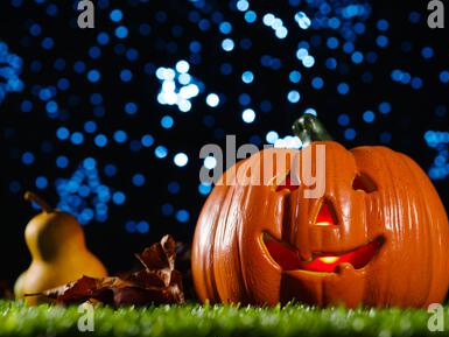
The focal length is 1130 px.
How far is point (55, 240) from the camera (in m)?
0.881
